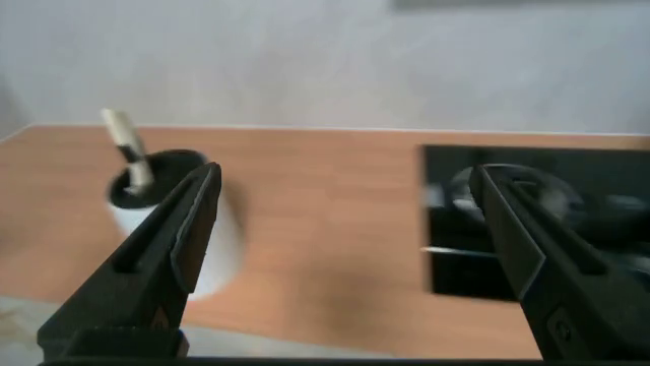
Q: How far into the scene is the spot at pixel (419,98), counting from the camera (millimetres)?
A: The camera is separated from the spot at pixel (419,98) by 807 millimetres.
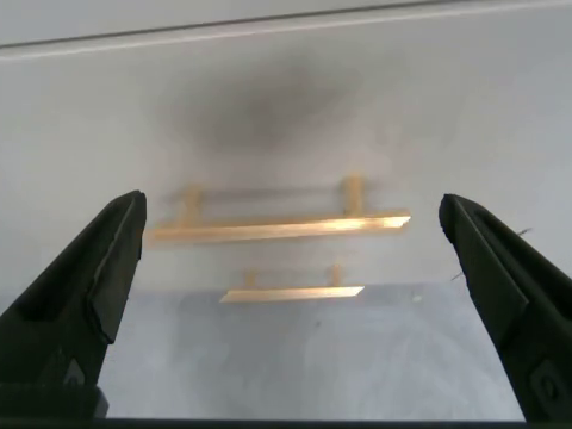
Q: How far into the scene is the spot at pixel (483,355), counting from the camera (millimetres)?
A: The camera is separated from the spot at pixel (483,355) by 599 millimetres.
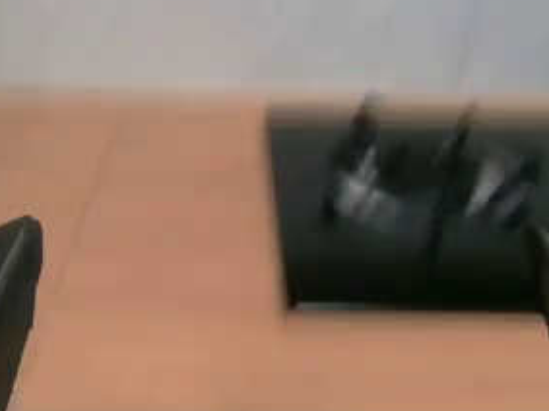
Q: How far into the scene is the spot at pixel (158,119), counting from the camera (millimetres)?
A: The camera is separated from the spot at pixel (158,119) by 768 millimetres.
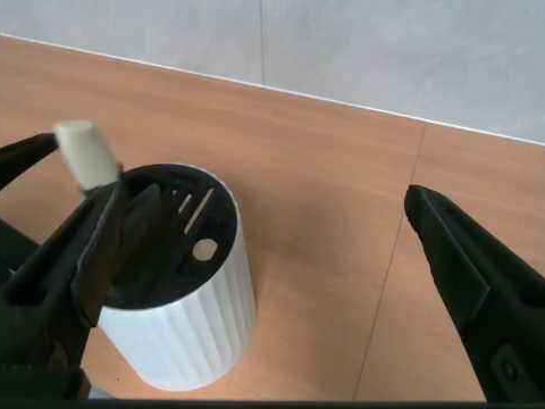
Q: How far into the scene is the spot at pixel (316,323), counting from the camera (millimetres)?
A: The camera is separated from the spot at pixel (316,323) by 449 millimetres.
